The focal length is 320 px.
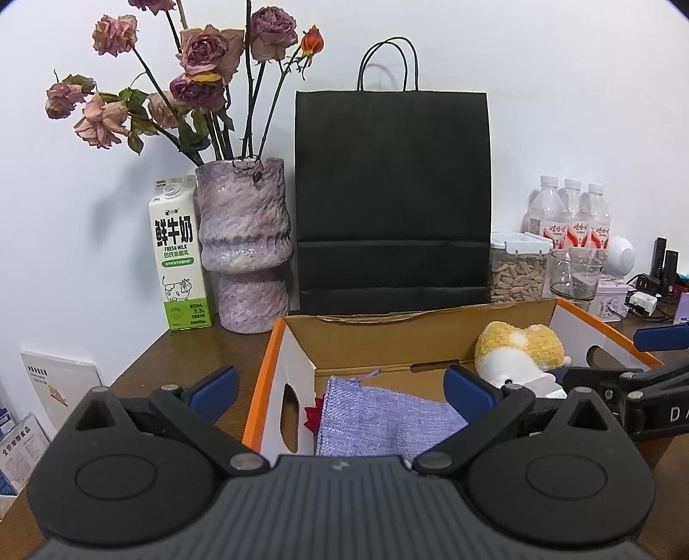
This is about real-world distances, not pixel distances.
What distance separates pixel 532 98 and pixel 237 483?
64.3cm

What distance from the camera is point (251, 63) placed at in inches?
16.53

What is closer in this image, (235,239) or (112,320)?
(235,239)

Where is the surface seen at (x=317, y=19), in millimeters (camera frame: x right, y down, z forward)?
(-42, -452, 397)

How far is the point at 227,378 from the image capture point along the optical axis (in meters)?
0.127

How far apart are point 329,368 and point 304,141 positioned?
275 millimetres

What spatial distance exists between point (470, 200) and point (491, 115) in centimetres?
20.9

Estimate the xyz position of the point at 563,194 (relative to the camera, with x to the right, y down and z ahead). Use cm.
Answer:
(39.9, -17.0, 46.2)

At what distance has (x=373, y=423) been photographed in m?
0.220

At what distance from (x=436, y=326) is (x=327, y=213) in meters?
0.192

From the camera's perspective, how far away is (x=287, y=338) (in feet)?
0.977

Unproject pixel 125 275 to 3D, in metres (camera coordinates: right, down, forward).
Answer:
(-0.441, -0.028, 0.547)

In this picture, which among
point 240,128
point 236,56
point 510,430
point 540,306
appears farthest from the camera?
point 240,128

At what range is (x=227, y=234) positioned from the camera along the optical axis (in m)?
0.387

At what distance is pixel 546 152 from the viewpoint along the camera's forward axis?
1.500 ft

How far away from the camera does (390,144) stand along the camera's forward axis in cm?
37.4

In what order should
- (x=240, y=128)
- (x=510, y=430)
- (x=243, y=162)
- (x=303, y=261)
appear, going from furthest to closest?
(x=240, y=128) → (x=303, y=261) → (x=243, y=162) → (x=510, y=430)

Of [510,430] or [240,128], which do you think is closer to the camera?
[510,430]

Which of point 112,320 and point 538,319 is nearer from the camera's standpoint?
point 538,319

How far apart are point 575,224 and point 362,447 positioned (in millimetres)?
511

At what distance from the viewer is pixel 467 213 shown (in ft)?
1.269

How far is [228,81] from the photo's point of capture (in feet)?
0.946

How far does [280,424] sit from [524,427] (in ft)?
0.526
